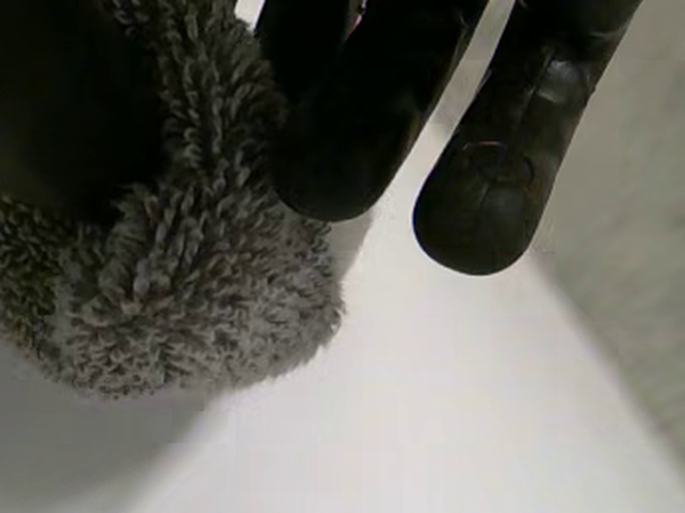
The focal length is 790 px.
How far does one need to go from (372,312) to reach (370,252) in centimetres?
4.8

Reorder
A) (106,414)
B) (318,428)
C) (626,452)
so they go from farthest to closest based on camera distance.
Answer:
1. (626,452)
2. (318,428)
3. (106,414)

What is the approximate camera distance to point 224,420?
22.0 cm

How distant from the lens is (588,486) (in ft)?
1.475

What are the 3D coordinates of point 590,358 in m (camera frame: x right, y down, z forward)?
(0.183, 0.077, 0.620)

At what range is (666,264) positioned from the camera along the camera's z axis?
632 millimetres

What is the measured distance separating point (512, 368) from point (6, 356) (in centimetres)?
33.1

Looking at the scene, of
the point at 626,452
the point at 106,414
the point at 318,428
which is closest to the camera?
the point at 106,414

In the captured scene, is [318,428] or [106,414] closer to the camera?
[106,414]

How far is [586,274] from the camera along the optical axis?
65.1 centimetres

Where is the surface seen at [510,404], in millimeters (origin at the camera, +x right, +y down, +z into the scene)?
(85, 76, 419)

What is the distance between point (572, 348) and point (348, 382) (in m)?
0.352

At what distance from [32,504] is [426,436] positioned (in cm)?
18.8

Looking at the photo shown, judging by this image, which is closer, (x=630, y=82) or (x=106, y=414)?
(x=106, y=414)

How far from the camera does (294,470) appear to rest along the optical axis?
23.3cm

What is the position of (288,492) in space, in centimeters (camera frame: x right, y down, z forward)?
(-1.6, 6.8, 22.5)

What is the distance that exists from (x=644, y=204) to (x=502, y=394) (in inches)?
10.86

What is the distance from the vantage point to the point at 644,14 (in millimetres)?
594

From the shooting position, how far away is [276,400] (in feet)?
0.806

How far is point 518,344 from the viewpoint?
1.605 feet

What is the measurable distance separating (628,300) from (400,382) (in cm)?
37.9

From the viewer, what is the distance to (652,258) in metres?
0.634
